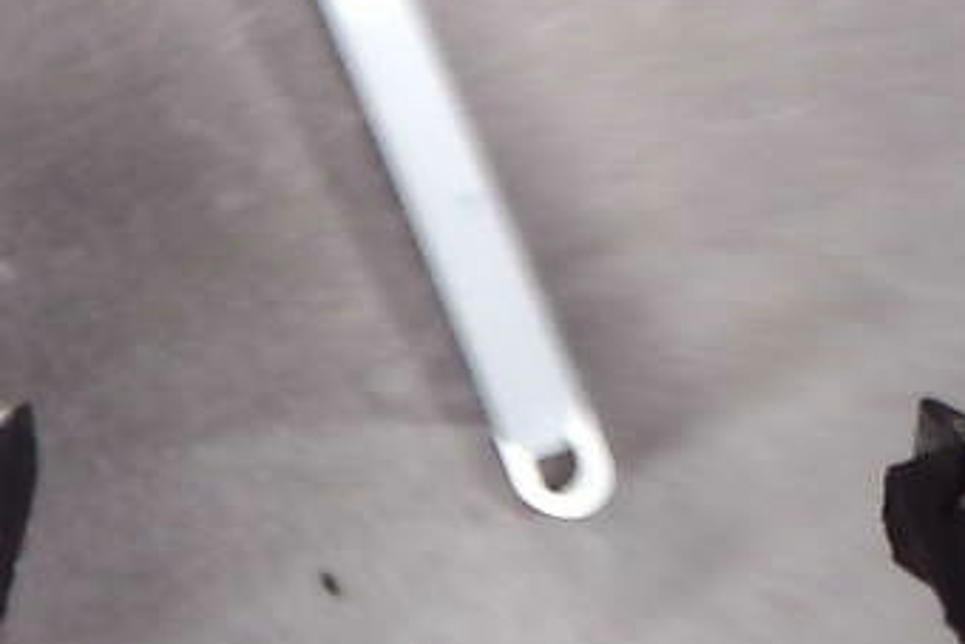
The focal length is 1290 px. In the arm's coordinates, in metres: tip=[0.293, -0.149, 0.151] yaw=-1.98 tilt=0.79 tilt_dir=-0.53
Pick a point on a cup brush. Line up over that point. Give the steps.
Cup brush: pixel (398, 117)
Where the gripper would land: (399, 609)
Gap right in the image ≈ -0.003 m
Gap up in the image ≈ 0.103 m
Image right, in the arm's axes = (cos(yaw), sin(yaw)) = (cos(-1.98), sin(-1.98)) = (-0.398, -0.917)
Image up, in the arm's axes = (-sin(yaw), cos(yaw)) = (0.917, -0.398)
Move = gap right × image right + gap up × image up = -0.003 × (-0.398, -0.917) + 0.103 × (0.917, -0.398) = (0.096, -0.038) m
New position = tip + move = (0.293, -0.149) + (0.096, -0.038) = (0.389, -0.187) m
Distance to move = √(0.096² + (-0.038)²) = 0.103 m
Lined up already (within 0.02 m)? 0.103 ≥ 0.02, so no
